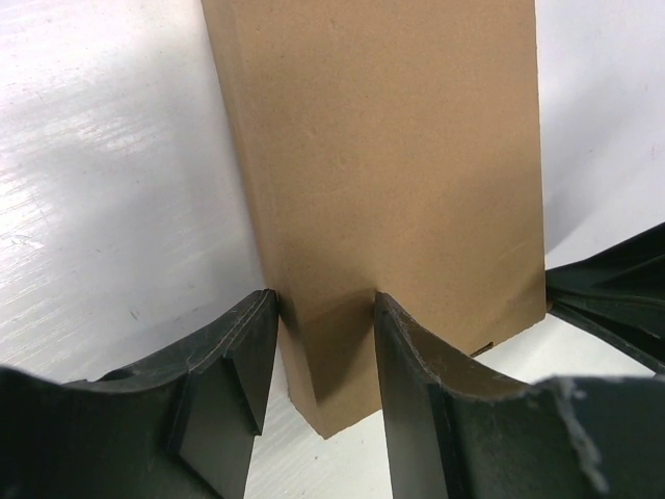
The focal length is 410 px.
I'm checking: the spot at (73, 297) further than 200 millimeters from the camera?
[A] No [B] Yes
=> [A]
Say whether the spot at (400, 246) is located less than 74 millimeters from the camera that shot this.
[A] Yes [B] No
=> [B]
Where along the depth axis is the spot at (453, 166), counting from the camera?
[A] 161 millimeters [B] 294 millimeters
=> [A]
